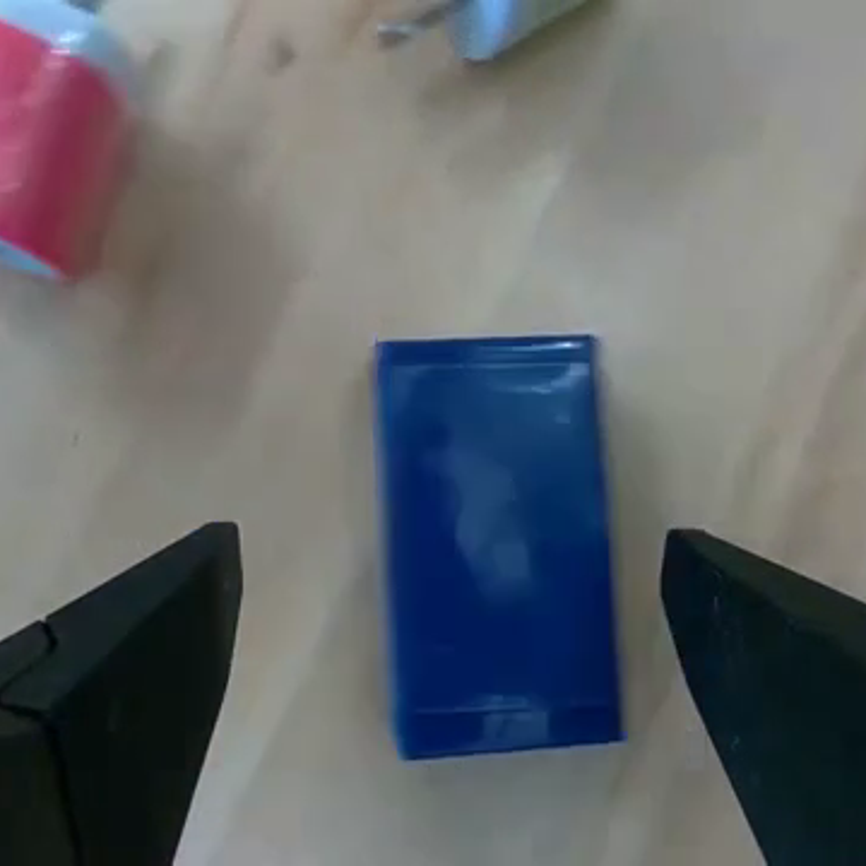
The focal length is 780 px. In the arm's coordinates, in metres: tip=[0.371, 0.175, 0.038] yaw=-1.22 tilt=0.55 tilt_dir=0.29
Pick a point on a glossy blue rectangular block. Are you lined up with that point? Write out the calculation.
Glossy blue rectangular block: at (503, 653)
Going straight down, the gripper lands at: (450, 575)
Error right in the image ≈ 0.008 m
Error up in the image ≈ -0.011 m
Image right, in the arm's axes = (cos(yaw), sin(yaw)) = (cos(-1.22), sin(-1.22)) = (0.344, -0.939)
Image up, in the arm's axes = (-sin(yaw), cos(yaw)) = (0.939, 0.344)
Move = error right × image right + error up × image up = 0.008 × (0.344, -0.939) + (-0.011) × (0.939, 0.344) = (-0.008, -0.011) m
Goal = tip + move = (0.371, 0.175) + (-0.008, -0.011) = (0.363, 0.164) m
Distance to move = √((-0.008)² + (-0.011)²) = 0.014 m
Lined up (within 0.02 m)? 0.014 < 0.02, so yes
